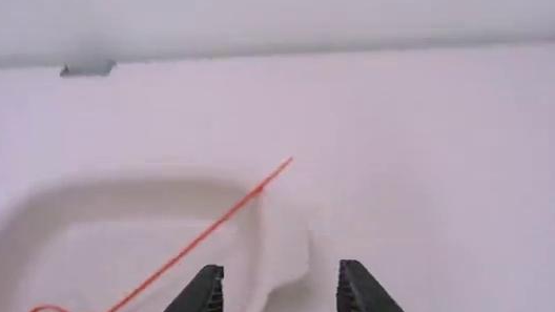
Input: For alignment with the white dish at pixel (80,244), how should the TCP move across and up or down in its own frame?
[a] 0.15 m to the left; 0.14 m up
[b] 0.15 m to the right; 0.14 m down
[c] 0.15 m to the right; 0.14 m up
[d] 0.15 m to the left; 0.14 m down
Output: d
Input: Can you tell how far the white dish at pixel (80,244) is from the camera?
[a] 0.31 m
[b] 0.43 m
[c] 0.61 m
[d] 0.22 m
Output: a
